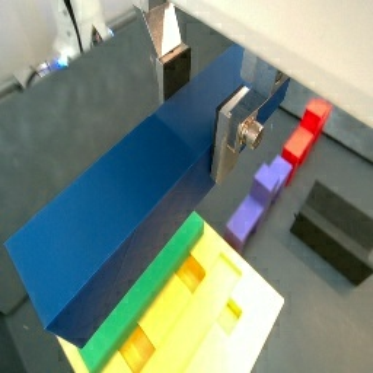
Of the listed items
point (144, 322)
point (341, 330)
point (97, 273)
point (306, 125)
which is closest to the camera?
point (97, 273)

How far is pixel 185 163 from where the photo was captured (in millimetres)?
114

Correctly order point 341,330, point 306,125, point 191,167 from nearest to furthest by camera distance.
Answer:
point 191,167, point 341,330, point 306,125

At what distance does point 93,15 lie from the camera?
0.520 m

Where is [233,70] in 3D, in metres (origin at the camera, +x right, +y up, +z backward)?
(0.035, 0.059, -0.152)

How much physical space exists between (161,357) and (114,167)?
24.4cm

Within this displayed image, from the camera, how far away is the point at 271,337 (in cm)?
33.6

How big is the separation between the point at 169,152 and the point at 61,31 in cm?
53.7

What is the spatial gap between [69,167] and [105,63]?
16.4 cm

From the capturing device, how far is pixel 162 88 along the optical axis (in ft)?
0.434

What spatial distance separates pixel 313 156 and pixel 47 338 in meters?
0.568

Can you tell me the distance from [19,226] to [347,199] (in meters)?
0.596

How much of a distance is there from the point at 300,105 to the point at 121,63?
0.429m

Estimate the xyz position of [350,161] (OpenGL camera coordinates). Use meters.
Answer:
(0.370, 0.045, -0.497)

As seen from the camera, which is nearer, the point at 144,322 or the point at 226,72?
the point at 226,72

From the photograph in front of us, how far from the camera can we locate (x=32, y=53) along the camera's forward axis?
2.627 ft

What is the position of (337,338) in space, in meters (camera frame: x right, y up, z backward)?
(0.229, -0.167, -0.334)

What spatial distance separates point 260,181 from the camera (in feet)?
1.141

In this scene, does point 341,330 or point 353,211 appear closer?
point 341,330

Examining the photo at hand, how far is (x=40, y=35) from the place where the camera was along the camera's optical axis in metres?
0.792

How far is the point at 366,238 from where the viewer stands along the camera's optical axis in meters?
0.392

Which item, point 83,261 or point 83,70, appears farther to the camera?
point 83,70

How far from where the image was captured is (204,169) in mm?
128
